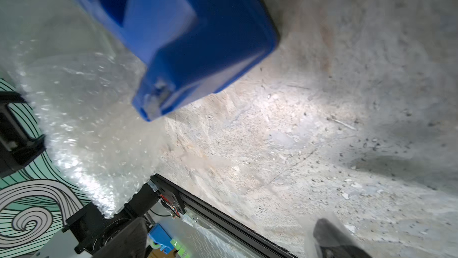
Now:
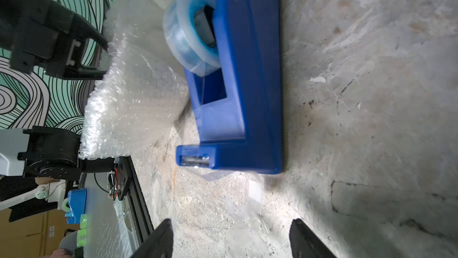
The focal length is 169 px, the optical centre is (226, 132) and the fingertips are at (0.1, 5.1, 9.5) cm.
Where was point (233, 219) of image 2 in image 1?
[297, 150]
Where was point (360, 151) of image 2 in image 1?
out of view
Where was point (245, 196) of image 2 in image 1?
[295, 114]
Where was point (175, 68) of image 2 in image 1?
[102, 49]
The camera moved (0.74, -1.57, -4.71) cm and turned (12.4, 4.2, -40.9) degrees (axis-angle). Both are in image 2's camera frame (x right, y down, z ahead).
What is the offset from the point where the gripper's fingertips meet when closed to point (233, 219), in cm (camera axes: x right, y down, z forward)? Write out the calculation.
In image 1: (297, 150)
Lens distortion: small, but non-square pixels can throw off triangulation
Depth by eye ≈ 15.9 cm
Right of the camera ≈ 0.6 cm
Down from the camera ≈ 7.7 cm
Offset = (right, down, depth) - fingertips = (0.6, 7.7, 15.9) - (0.1, 5.1, 9.5) = (0.5, 2.6, 6.4) cm
Would closing now pinch that exact spot? no
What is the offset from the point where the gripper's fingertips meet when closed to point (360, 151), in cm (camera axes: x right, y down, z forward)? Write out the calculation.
In image 1: out of view, so can't triangulate
Depth by eye ≈ 10.2 cm
Right of the camera = (x - centre x) × depth / focal length = (360 - 226) × 10.2 / 169 = 8.1 cm
Down from the camera = (y - centre y) × depth / focal length = (151 - 132) × 10.2 / 169 = 1.1 cm
Offset = (right, down, depth) - fingertips = (8.1, 1.1, 10.2) - (0.1, 5.1, 9.5) = (8.0, -4.0, 0.7) cm
Would closing now pinch that exact spot? no
